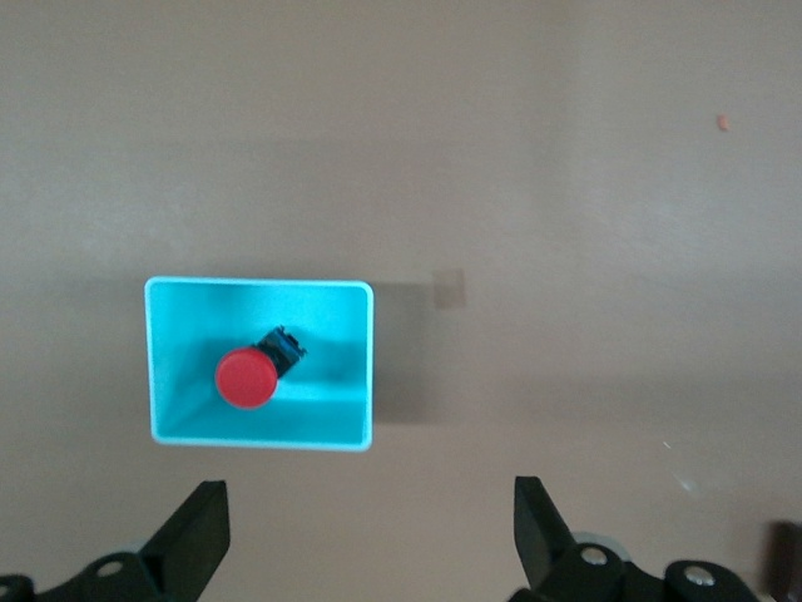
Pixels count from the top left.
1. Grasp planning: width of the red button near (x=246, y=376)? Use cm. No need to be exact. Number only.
4
